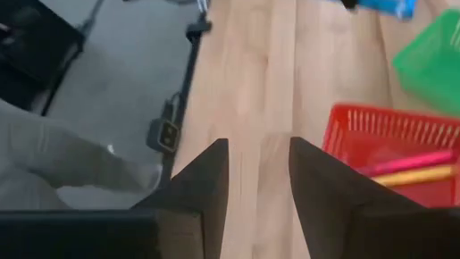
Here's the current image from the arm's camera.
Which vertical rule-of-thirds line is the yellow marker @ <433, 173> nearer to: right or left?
right
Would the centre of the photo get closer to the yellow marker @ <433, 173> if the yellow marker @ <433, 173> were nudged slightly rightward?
no
